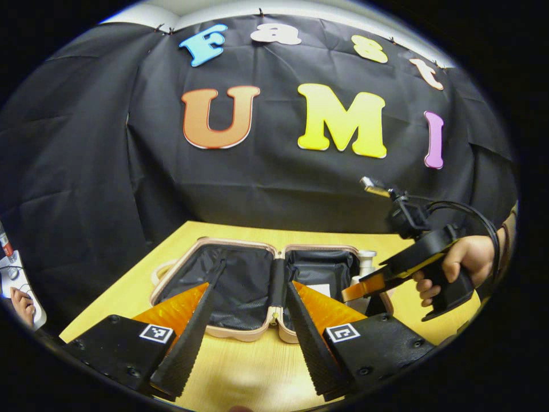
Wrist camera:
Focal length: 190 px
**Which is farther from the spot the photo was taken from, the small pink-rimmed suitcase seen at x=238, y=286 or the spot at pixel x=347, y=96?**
the spot at pixel x=347, y=96

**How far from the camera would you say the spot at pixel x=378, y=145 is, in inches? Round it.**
approximately 22 inches

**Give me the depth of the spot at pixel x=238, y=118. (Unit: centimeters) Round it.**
approximately 57 centimeters

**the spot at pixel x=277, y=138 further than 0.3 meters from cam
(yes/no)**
yes

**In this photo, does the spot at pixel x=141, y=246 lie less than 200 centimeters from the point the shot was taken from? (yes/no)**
yes

